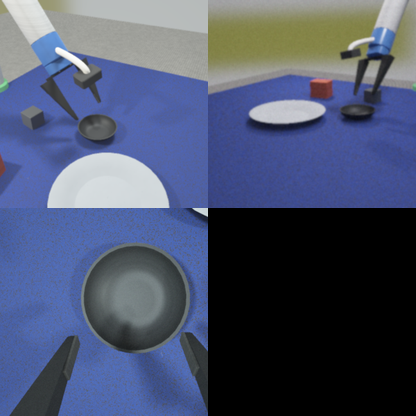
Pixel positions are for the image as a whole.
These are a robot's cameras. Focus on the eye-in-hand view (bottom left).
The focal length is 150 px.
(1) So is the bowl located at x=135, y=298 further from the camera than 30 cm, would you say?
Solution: No.
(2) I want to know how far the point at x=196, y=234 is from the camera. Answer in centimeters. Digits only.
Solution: 14.1
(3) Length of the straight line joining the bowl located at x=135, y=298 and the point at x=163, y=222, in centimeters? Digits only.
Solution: 8.3
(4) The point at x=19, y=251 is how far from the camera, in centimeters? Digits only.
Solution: 21.9
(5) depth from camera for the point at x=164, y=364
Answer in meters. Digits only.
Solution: 0.162
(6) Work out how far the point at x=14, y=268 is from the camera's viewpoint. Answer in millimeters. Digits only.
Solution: 224
